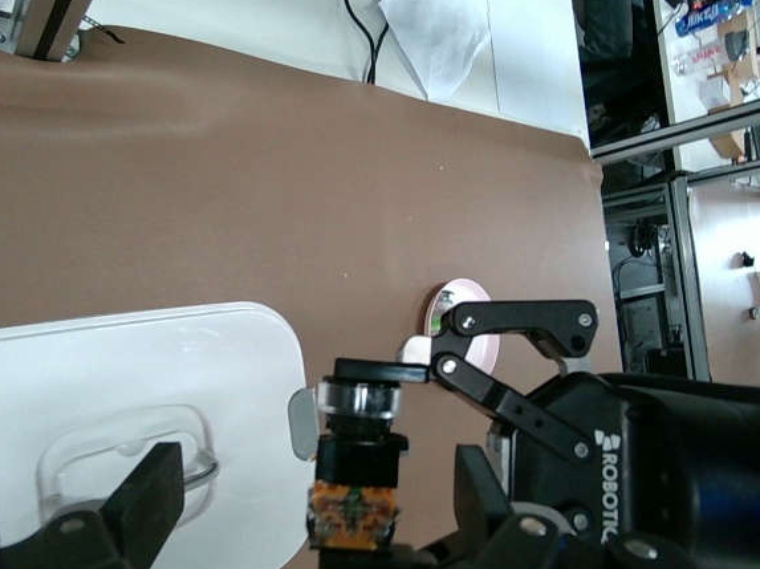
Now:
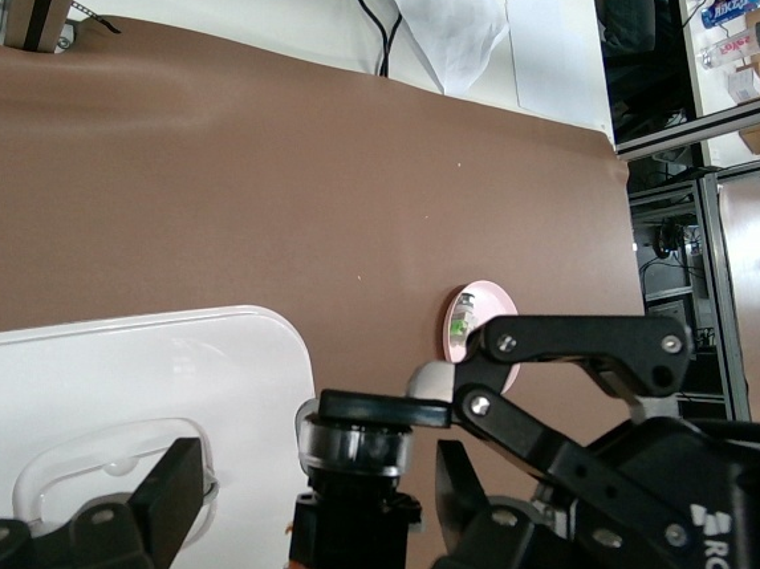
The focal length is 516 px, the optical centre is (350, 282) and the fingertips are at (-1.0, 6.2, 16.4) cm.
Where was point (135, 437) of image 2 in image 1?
[144, 421]
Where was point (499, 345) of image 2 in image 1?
[462, 323]
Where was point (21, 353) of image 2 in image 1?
[31, 346]
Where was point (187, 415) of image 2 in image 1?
[190, 402]
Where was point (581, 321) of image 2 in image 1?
[522, 304]
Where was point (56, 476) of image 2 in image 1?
[73, 456]
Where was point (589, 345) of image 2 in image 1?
[527, 321]
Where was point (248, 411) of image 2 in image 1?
[245, 399]
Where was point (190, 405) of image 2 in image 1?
[192, 393]
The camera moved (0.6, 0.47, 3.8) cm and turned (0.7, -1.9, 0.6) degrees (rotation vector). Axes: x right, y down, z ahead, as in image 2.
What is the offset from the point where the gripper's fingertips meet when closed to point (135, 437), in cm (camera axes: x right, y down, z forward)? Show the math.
In image 1: (144, 421)
Lens distortion: small
Without the rotation = (144, 421) rotated by (-0.7, 1.9, -0.6) degrees = (164, 428)
Shift in x = 164 − 135 = 29 px
Pixels from centre = 164 − 350 = -186 px
Depth = (focal length × move right − pixels from centre × move ahead) / shift = (516 × 0.6 − (-186) × 3.8) / 29 = (309.6 − (-706.8)) / 29 = 1016.4 / 29 = 35.0 cm
Right of the camera = (x − centre x) × depth / focal length = (135 − 350) × 35.0 / 516 = -14.6 cm
Down from the camera = (y − centre y) × depth / focal length = (437 − 282) × 35.0 / 516 = 10.5 cm
Offset = (right, down, depth) − fingertips = (-14.6, 10.5, 35.0) − (-1.0, 6.2, 16.4) = (-13.6, 4.3, 18.6) cm
Between the fingers? no
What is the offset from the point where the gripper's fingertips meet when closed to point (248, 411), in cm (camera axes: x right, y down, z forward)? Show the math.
In image 1: (245, 399)
Lens distortion: small
Without the rotation = (245, 399) rotated by (-0.7, 1.9, -0.6) degrees = (264, 406)
Shift in x = 264 − 248 = 16 px
Pixels from centre = 264 − 350 = -86 px
Depth = (focal length × move right − pixels from centre × move ahead) / shift = (516 × 0.6 − (-86) × 3.8) / 16 = (309.6 − (-326.8)) / 16 = 636.4 / 16 = 39.8 cm
Right of the camera = (x − centre x) × depth / focal length = (248 − 350) × 39.8 / 516 = -7.9 cm
Down from the camera = (y − centre y) × depth / focal length = (411 − 282) × 39.8 / 516 = 9.9 cm
Offset = (right, down, depth) − fingertips = (-7.9, 9.9, 39.8) − (-1.0, 6.2, 16.4) = (-6.9, 3.7, 23.4) cm
Between the fingers? no
